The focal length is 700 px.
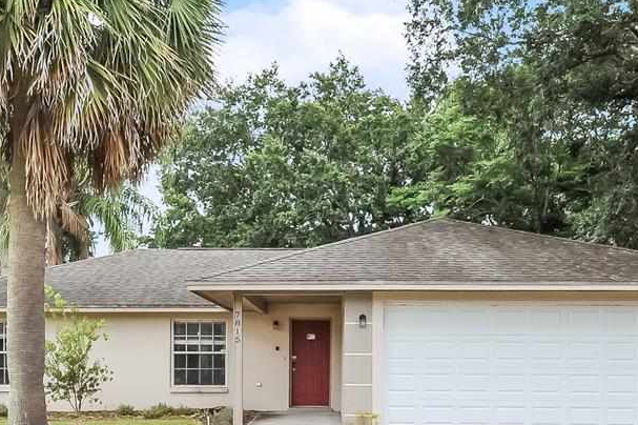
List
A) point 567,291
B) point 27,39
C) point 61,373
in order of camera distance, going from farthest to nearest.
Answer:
point 61,373 → point 567,291 → point 27,39

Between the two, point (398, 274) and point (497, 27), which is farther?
point (497, 27)

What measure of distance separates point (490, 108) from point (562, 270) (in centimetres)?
664

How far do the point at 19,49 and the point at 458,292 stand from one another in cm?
720

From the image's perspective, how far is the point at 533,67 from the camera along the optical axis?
48.0 ft

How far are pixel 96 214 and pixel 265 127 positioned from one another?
7465 millimetres

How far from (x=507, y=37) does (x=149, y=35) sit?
9.31m

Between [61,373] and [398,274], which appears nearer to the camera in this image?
[398,274]

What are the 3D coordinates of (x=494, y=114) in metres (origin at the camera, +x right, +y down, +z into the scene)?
(4.31, -2.39, 17.31)

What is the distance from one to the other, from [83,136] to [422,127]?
17.6 meters

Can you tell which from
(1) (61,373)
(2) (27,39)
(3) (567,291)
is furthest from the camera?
(1) (61,373)

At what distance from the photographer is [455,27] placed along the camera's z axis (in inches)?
652

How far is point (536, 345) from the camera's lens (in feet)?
37.1

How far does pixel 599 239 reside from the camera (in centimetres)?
1792

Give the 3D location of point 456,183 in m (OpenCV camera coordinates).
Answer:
(4.45, -0.92, 22.68)

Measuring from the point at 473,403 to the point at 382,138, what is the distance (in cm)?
1542

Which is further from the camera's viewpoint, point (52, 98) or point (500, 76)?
point (500, 76)

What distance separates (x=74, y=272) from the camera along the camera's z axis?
1721 cm

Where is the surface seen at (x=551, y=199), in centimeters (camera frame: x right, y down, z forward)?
(755, -42, 2274)

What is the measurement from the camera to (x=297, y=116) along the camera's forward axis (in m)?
26.7

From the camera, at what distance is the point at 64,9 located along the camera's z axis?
851 centimetres

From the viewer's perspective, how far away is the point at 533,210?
899 inches

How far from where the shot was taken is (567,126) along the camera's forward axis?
53.9ft
